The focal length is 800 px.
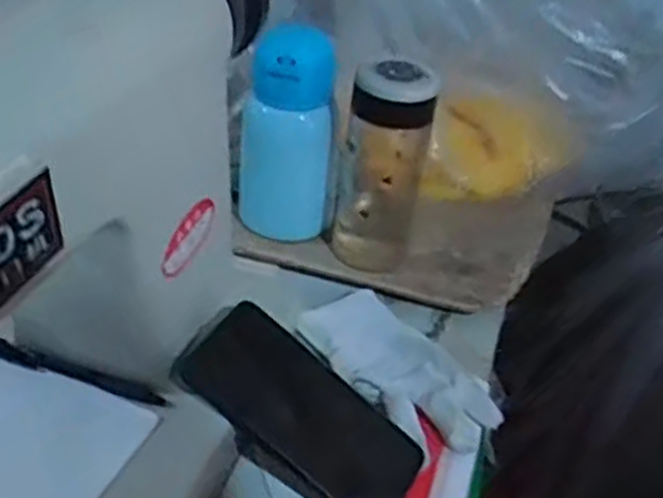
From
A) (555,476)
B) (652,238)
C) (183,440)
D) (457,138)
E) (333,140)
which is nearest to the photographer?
(183,440)

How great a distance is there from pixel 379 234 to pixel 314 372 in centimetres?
17.8

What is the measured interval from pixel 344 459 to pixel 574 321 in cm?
54.9

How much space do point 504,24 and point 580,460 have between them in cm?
52.7

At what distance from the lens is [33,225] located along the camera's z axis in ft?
1.122

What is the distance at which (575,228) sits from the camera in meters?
1.016

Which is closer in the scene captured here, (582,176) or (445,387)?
(445,387)

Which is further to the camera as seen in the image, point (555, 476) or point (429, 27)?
point (555, 476)

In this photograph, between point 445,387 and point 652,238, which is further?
point 652,238

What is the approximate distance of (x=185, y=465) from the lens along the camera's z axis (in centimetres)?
48.1

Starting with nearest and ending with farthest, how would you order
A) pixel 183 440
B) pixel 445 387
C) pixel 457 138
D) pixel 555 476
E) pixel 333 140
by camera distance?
pixel 183 440 < pixel 445 387 < pixel 333 140 < pixel 457 138 < pixel 555 476

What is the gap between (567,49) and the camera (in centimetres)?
84.0

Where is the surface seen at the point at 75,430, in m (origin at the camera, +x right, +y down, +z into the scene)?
(-0.156, 0.110, 0.484)

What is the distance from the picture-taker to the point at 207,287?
577mm

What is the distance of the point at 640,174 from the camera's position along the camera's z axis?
970 mm

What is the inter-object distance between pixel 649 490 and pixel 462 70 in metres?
0.484

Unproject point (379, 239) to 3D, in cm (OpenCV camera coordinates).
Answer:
(4.1, -0.8, 68.3)

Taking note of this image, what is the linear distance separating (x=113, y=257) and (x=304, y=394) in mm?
155

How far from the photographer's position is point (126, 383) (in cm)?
51.1

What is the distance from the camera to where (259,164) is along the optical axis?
26.87 inches

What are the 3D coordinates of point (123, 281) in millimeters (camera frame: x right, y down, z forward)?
(-118, 19, 455)

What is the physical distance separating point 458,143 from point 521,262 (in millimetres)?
165

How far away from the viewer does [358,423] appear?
540mm
